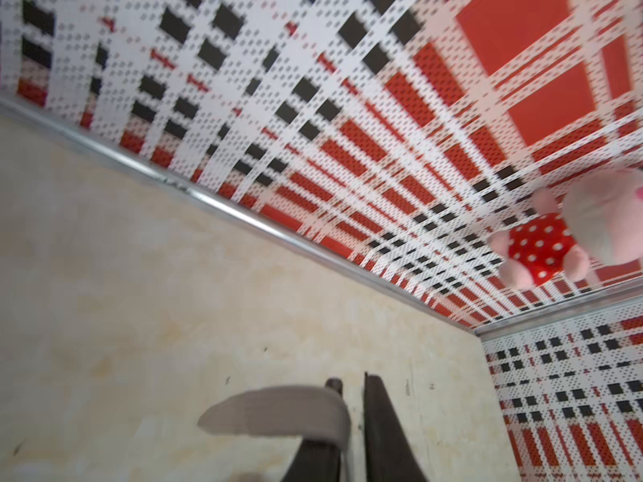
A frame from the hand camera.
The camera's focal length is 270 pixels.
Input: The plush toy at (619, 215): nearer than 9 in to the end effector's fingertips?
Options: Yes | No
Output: No
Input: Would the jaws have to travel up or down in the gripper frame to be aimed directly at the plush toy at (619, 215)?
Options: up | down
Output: down
